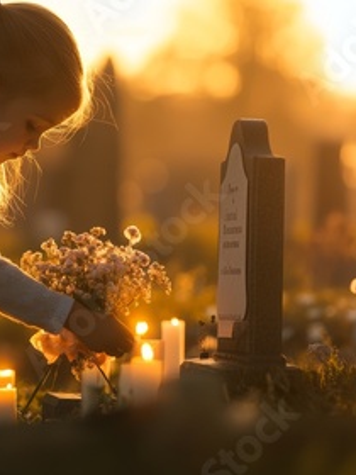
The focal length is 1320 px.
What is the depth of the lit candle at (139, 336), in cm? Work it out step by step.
Endpoints: (140, 321), (144, 358)
Physical span ≈ 15.0 cm
Span in pixels = √((144 - 140)² + (358 - 321)²) = 37 px
Depth = focal length · physical span / span in pixels = 1320 · 15.0 / 37 = 535.1 cm
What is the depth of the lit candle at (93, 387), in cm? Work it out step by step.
Endpoints: (94, 366), (94, 411)
Physical span ≈ 17.7 cm
Span in pixels = 411 - 366 = 45 px
Depth = focal length · physical span / span in pixels = 1320 · 17.7 / 45 = 519.2 cm
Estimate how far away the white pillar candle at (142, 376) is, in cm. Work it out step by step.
Endpoints: (142, 341), (142, 404)
Physical span ≈ 21.8 cm
Span in pixels = 404 - 341 = 63 px
Depth = focal length · physical span / span in pixels = 1320 · 21.8 / 63 = 456.8 cm
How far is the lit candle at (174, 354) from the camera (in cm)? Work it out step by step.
Endpoints: (173, 318), (173, 380)
Physical span ≈ 27.1 cm
Span in pixels = 380 - 318 = 62 px
Depth = focal length · physical span / span in pixels = 1320 · 27.1 / 62 = 577.0 cm
